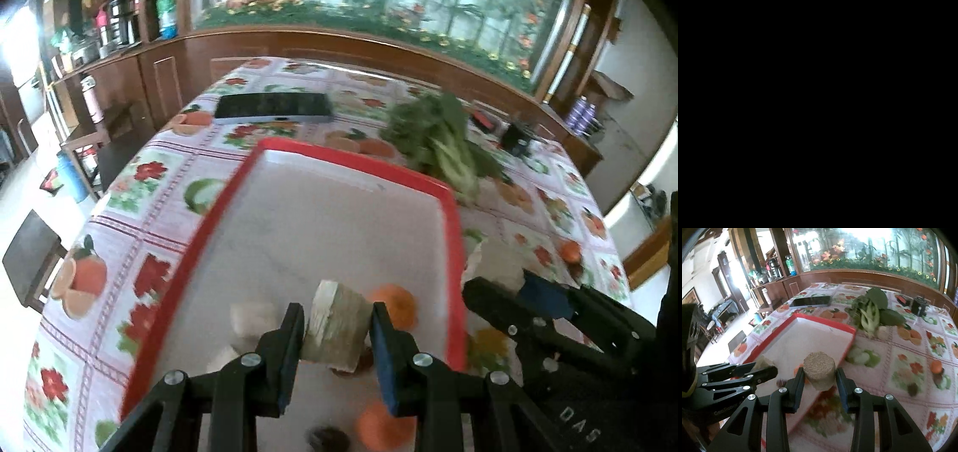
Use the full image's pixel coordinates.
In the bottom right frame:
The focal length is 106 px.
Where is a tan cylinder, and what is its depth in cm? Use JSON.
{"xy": [819, 370], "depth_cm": 10.5}
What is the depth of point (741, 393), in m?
0.066
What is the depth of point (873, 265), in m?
0.773
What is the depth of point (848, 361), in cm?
20.7
